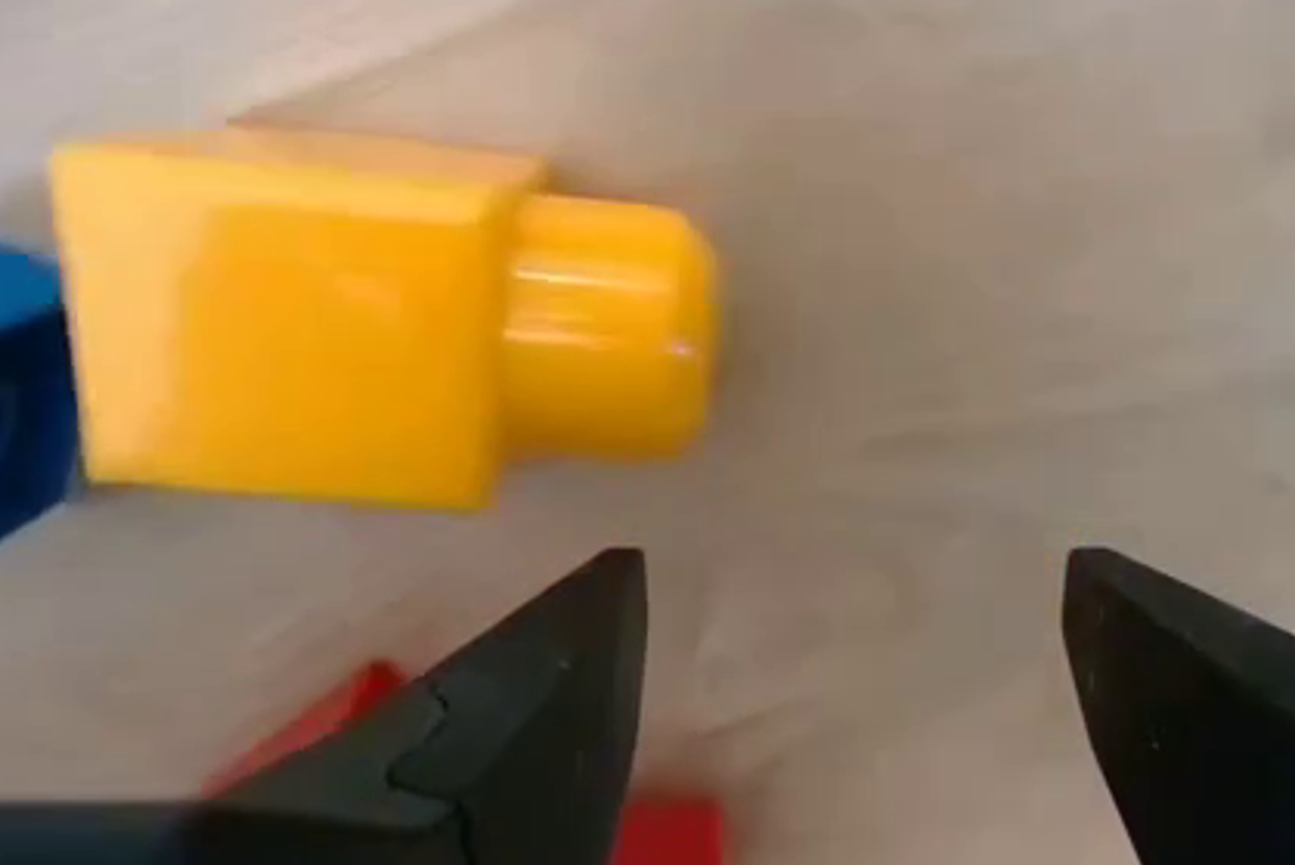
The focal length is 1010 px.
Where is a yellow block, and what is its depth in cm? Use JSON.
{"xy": [370, 320], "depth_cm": 9.3}
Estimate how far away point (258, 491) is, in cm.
10.0
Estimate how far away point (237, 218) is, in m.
0.090
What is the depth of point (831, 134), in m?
0.117
